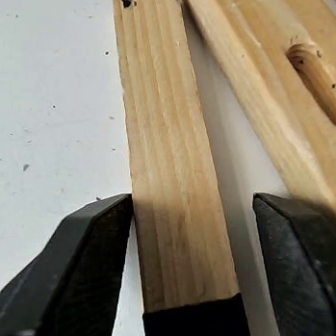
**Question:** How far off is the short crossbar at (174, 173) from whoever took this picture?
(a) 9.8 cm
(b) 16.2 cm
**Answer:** (a)

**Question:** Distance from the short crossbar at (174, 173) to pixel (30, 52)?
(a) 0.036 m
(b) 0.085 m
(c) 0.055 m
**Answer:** (b)

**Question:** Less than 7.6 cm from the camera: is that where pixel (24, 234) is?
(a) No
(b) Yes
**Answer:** (a)

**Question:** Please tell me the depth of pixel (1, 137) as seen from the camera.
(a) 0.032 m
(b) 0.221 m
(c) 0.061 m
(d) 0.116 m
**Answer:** (d)

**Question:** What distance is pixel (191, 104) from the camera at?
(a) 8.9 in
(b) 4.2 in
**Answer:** (b)

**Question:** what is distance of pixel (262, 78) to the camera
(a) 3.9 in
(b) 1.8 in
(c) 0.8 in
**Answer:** (a)

